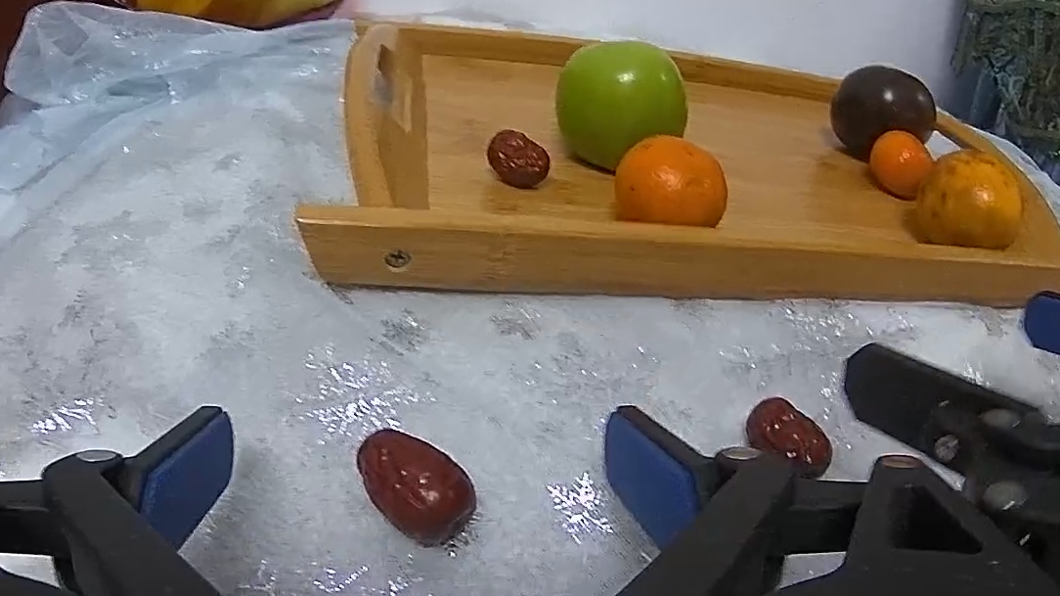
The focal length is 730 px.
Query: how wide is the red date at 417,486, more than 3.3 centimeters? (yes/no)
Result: No.
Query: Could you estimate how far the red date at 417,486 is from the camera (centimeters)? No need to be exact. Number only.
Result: 16
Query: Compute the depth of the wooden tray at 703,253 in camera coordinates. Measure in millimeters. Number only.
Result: 231
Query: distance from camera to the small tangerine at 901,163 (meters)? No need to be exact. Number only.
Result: 0.32
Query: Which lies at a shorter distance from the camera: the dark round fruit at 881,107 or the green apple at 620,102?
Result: green apple
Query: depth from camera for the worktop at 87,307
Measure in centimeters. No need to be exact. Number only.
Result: 23
